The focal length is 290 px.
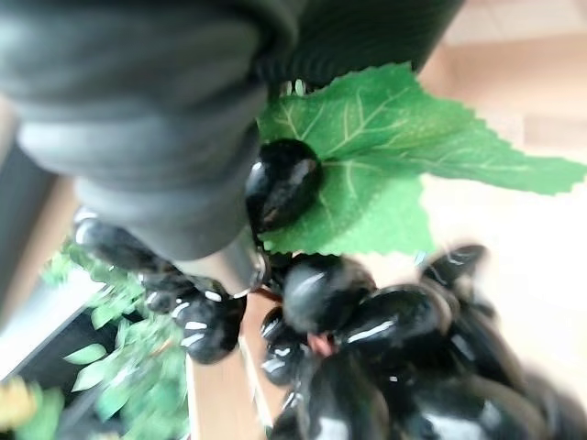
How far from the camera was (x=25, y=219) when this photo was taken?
109 mm

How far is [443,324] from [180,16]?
0.298ft

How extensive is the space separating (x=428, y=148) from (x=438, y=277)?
56mm

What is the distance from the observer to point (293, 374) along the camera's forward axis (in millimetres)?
112

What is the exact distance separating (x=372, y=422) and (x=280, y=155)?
79 mm

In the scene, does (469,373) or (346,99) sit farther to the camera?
(346,99)

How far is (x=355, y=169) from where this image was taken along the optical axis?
4.37 inches

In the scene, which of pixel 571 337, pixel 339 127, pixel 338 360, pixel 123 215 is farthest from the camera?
pixel 571 337

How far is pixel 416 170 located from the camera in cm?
10.8

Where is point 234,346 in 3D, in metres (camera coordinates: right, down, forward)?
(-0.019, 0.046, 0.119)

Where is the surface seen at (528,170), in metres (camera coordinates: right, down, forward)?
(0.088, -0.023, 0.102)

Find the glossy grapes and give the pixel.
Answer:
[367,329]

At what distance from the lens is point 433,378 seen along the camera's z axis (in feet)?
0.248

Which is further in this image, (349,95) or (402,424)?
(349,95)

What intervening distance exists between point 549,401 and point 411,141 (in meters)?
0.095

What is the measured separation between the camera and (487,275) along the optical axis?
245 millimetres

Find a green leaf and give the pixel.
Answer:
[386, 155]

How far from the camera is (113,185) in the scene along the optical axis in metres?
0.054

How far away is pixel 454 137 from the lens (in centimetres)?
11.0
